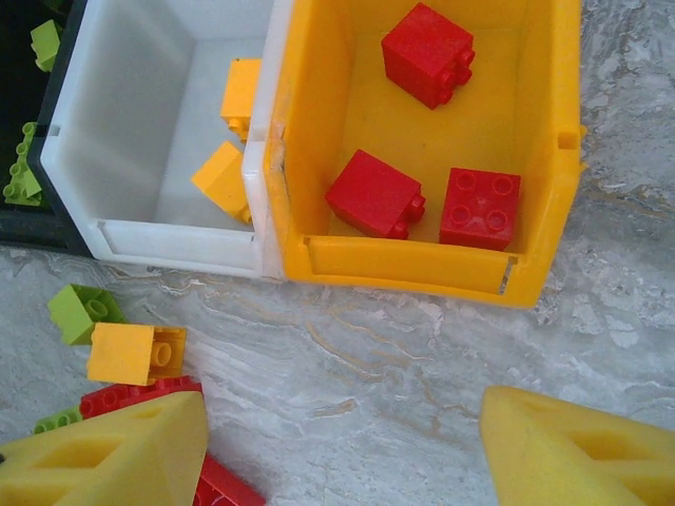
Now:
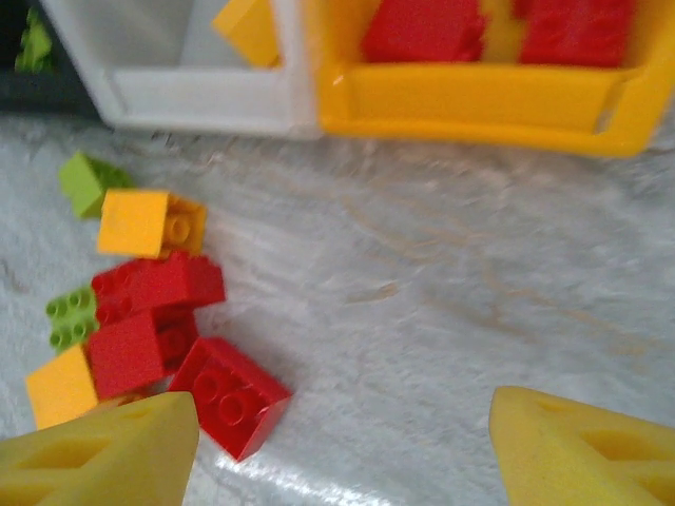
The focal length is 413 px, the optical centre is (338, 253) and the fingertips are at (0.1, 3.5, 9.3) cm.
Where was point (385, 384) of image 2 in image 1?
[348, 489]
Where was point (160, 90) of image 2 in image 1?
[147, 238]
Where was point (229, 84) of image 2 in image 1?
[208, 240]
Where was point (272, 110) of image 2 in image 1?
[246, 260]
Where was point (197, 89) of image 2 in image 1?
[180, 241]
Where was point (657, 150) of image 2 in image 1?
[552, 289]
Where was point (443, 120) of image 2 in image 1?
[385, 278]
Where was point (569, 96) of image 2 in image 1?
[476, 269]
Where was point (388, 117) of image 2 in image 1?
[342, 273]
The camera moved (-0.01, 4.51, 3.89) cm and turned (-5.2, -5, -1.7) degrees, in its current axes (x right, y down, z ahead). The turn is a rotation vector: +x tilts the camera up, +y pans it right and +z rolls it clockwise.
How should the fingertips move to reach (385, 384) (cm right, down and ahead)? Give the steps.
In image 1: (348, 489)
Lens distortion: small
Without the rotation = (348, 489) rotated by (5.2, 5, 1.7) degrees = (377, 443)
Disparity in y = 443 - 384 = 59 px
Pixels from centre = 443 - 253 = 190 px
Depth = (focal length * move down - pixels from centre * move ahead) / disparity = (413 * 4.51 - 190 * 3.89) / 59 = (1862.63 - 739.1) / 59 = 1123.53 / 59 = 19.0 cm
Right of the camera = (x - centre x) * depth / focal length = (385 - 338) * 19.0 / 413 = 2.2 cm
Down from the camera = (y - centre y) * depth / focal length = (384 - 253) * 19.0 / 413 = 6.0 cm
Offset = (right, down, depth) - fingertips = (2.2, 6.0, 19.0) - (0.1, 3.5, 9.3) = (2.1, 2.5, 9.7) cm
Between the fingers? no
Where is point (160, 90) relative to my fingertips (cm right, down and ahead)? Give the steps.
In image 1: (147, 238)
Lens distortion: small
Without the rotation = (147, 238) rotated by (5.2, 5, 1.7) degrees = (189, 196)
Disparity in y = 196 - 90 = 106 px
Pixels from centre = 196 - 253 = -57 px
Depth = (focal length * move down - pixels from centre * move ahead) / disparity = (413 * 4.51 - (-57) * 3.89) / 106 = (1862.63 - (-221.73)) / 106 = 2084.36 / 106 = 19.7 cm
Right of the camera = (x - centre x) * depth / focal length = (160 - 338) * 19.7 / 413 = -8.5 cm
Down from the camera = (y - centre y) * depth / focal length = (90 - 253) * 19.7 / 413 = -7.8 cm
Offset = (right, down, depth) - fingertips = (-8.5, -7.8, 19.7) - (0.1, 3.5, 9.3) = (-8.6, -11.3, 10.4) cm
Between the fingers? no
